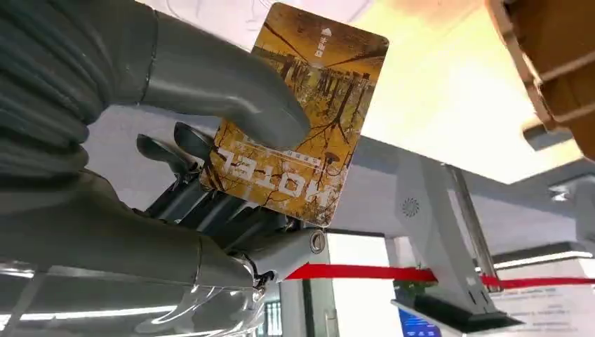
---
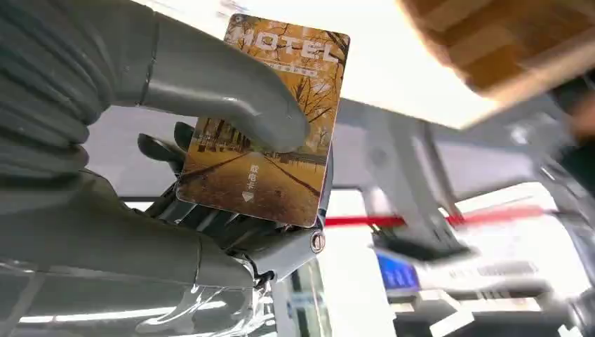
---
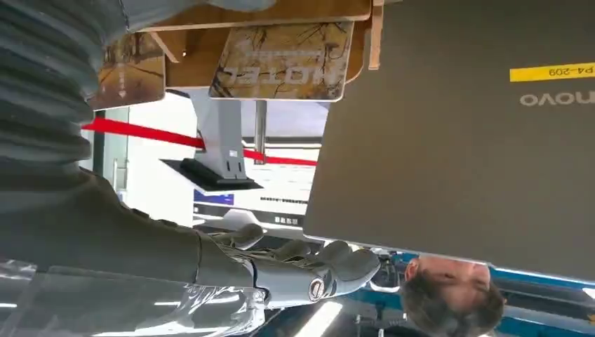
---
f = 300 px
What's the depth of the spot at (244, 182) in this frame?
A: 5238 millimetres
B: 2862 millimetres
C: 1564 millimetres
C
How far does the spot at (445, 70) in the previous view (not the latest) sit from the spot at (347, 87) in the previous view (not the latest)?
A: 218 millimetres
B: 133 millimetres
B
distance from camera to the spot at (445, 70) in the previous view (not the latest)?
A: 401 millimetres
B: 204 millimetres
A
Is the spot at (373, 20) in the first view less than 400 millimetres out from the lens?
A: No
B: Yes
B
